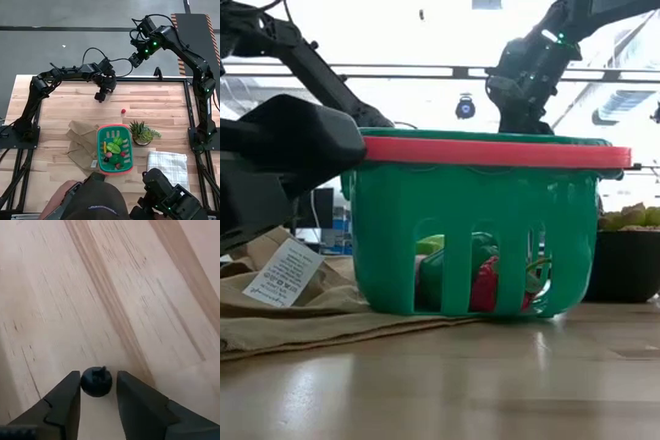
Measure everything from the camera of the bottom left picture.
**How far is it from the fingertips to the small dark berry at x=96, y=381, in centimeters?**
0.9 cm

